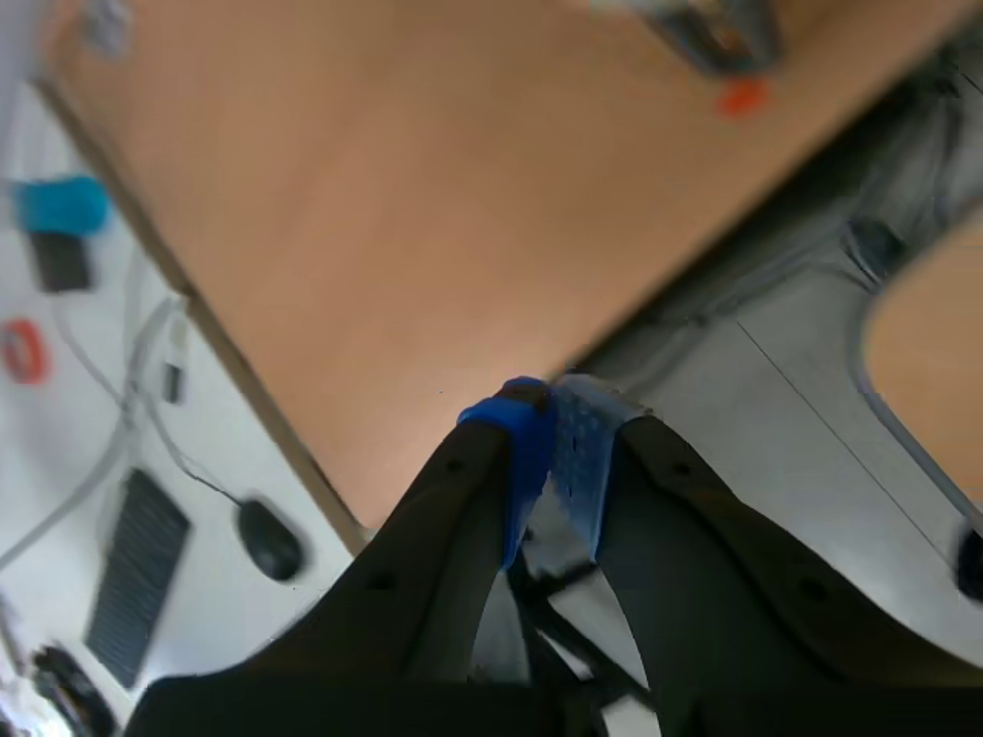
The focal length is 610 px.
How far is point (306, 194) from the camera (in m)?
0.528
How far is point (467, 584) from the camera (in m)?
0.087
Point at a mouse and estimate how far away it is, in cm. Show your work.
Position in the image: (271, 545)
Opposite edges: (238, 511), (296, 573)
Span in the image = √((296 - 238)² + (573 - 511)²) = 85 px
True span ≈ 8.9 cm
Depth = focal length · true span / span in the image = 610 · 8.9 / 85 = 63.9 cm
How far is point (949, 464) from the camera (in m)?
0.331
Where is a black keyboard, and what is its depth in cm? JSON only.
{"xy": [151, 530], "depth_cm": 76.1}
